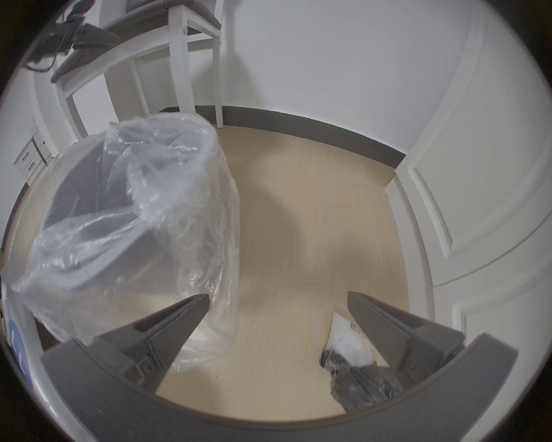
Operator: Give the depth of the surface at (367, 97) relative to the camera. (Unit: mm) Answer in a sentence.
Robot: I'd estimate 405 millimeters.
Operator: What is the depth value of the surface at (327, 286), in mm? Answer in a sentence.
Robot: It's 293 millimeters away.
Operator: What's the distance to the surface at (257, 216) from the camera position, in mm? Tell me briefly.
Robot: About 364 millimeters.
Operator: Tell me the distance between the camera and the surface at (258, 218). (Unit: mm) Answer in a sentence.
Robot: It's 361 millimeters away.
